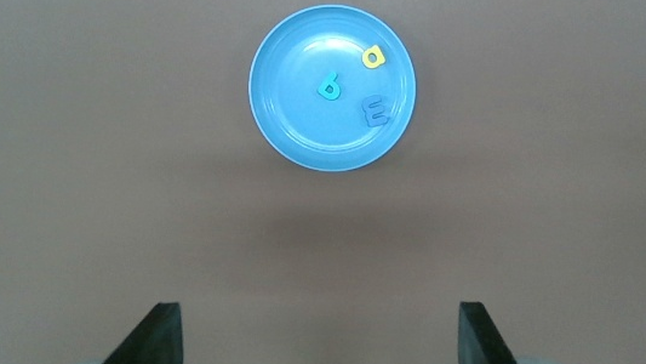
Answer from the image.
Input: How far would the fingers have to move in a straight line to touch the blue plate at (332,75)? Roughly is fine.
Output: ~0.43 metres
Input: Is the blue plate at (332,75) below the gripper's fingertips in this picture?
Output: no
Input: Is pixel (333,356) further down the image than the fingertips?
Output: yes
